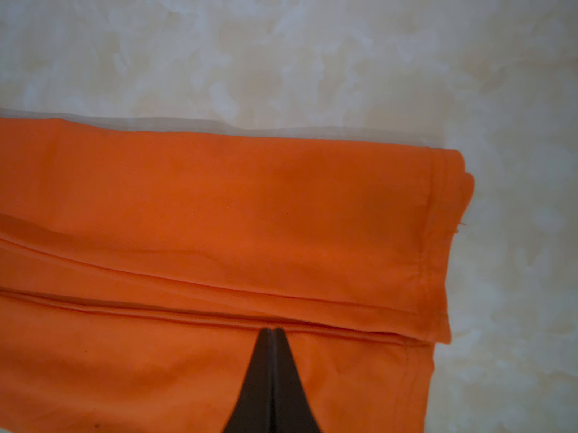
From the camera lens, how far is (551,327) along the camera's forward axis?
0.163 meters

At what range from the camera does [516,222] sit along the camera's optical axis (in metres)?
0.158

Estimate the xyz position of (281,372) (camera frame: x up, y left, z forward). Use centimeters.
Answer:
(-4.3, 0.2, 7.2)

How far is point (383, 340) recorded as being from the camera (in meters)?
0.157

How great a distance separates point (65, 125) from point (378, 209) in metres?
0.224

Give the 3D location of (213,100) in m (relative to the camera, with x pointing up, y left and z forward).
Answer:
(0.075, 0.052, 0.162)

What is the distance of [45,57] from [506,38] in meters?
0.311

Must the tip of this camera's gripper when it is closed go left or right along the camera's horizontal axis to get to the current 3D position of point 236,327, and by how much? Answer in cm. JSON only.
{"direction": "left", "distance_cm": 3.3}

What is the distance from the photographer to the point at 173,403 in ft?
0.583

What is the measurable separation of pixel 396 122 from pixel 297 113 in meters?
0.063

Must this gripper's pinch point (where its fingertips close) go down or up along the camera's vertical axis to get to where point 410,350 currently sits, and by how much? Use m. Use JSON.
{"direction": "down", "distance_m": 0.028}

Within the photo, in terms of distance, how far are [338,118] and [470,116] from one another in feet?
0.259

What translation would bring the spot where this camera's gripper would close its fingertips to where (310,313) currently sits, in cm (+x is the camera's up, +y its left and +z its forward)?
(-1.0, -1.8, 6.3)

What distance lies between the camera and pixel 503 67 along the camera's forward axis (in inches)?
5.94

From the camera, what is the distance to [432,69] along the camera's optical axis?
15.3 centimetres

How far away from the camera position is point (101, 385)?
0.588 feet

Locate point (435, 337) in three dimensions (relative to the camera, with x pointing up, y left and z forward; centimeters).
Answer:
(-6.7, -8.7, 15.3)

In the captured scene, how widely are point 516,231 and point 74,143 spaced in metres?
0.300

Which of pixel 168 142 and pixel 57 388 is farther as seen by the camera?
pixel 57 388

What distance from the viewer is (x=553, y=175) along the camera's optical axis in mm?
155

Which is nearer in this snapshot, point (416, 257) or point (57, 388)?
point (416, 257)

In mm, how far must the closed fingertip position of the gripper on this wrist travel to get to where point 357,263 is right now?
78

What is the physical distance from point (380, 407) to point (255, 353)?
0.127 metres

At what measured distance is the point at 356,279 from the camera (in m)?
0.156
